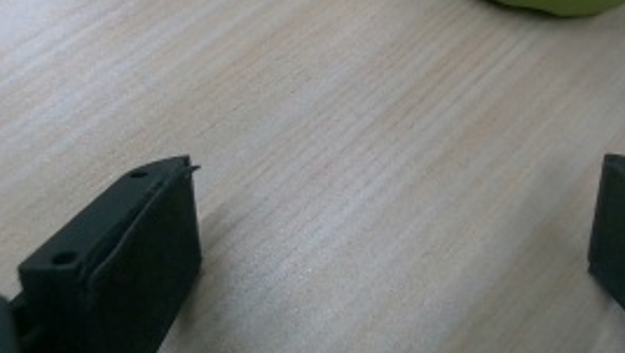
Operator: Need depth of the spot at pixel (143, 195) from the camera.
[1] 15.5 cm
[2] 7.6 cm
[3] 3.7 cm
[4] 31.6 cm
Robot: 2
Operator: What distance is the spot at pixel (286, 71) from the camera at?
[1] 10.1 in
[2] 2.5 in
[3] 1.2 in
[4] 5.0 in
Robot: 4
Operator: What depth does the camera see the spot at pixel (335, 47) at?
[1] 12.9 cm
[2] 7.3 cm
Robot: 1
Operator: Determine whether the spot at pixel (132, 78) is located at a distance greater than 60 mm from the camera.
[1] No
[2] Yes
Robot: 2
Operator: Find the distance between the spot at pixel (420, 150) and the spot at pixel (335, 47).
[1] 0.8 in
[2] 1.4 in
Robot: 2
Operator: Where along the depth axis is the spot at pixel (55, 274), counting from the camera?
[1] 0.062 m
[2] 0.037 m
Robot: 1
